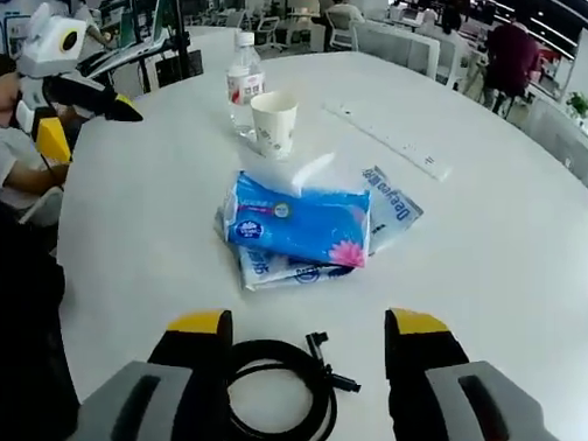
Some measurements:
Ignore everything else; how wide is the paper cup in m? Reply in plain English.
The width across the paper cup works out to 0.058 metres.
Is the paper cup nearer the camera than the blue plastic tissue pack at pixel x=317, y=226, or is it the reverse? Reply in plain English.
Between the blue plastic tissue pack at pixel x=317, y=226 and the paper cup, the nearer to the camera turns out to be the blue plastic tissue pack.
What's the camera's distance to the white power strip in m? Reply in plain English.
Measured from the camera, the white power strip is 0.432 metres away.
What distance separates the blue plastic tissue pack at pixel x=317, y=226 from the white power strip at pixel x=400, y=145 in m? Reply in plain English.
Taking depth into account, the blue plastic tissue pack at pixel x=317, y=226 and the white power strip at pixel x=400, y=145 are 0.293 metres apart.
